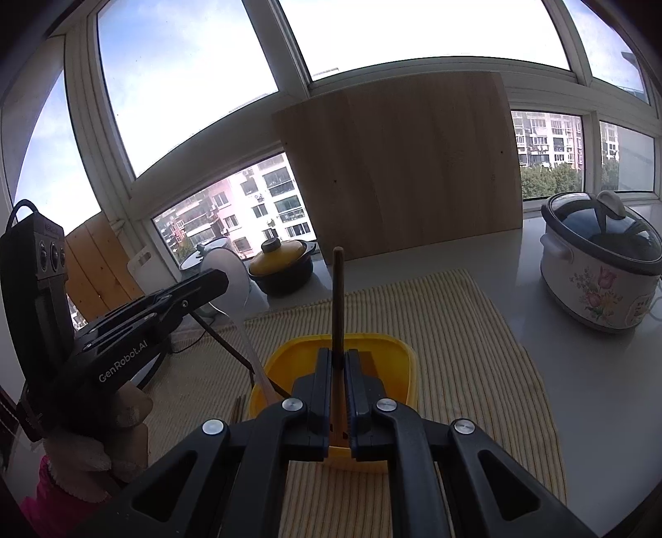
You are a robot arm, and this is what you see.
### Looking at this photo, what's the depth of the yellow tub near (397,344) (millimeters)? Answer in JSON.
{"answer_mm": 216}

### How far back from the lens is pixel (179,459) (millimeters)? Answer in JSON.
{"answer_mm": 48}

### I want to know how far the yellow tub near (397,344) is from pixel (132,213). (in millimeters) Answer in JSON.
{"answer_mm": 953}

### Give me the range from the camera to pixel (324,74). (in millimeters) Answer in JSON.
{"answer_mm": 475}

### From the camera's point of view, is pixel (517,288) or pixel (311,140) farther away? Answer in JSON.
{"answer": "pixel (311,140)"}

### Not the pixel distance, the real one: how far is pixel (309,484) from pixel (517,288) (millimeters)? Answer in JSON.
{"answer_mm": 466}

### Give the depth of pixel (309,484) relative to the camera. (in millimeters) Answer in JSON.
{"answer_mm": 240}

